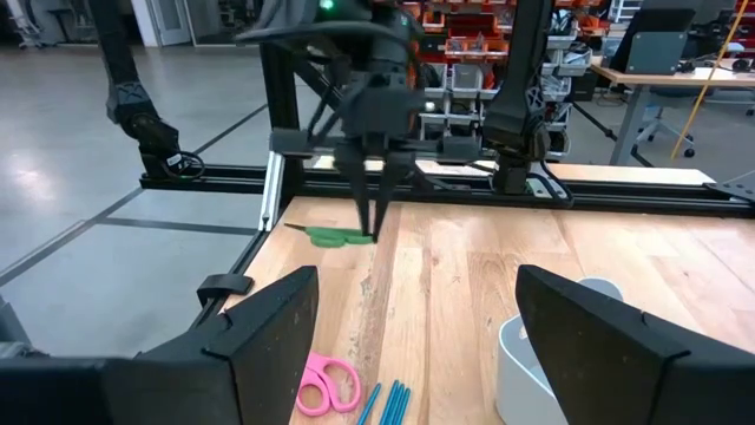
Aiming the tool tip at the scissors at [315, 378] without moving forward requires 0.069 m to the left and 0.201 m down.
In the pointing direction, the distance still to close between the jaws and the scissors at [315, 378] is 0.172 m.
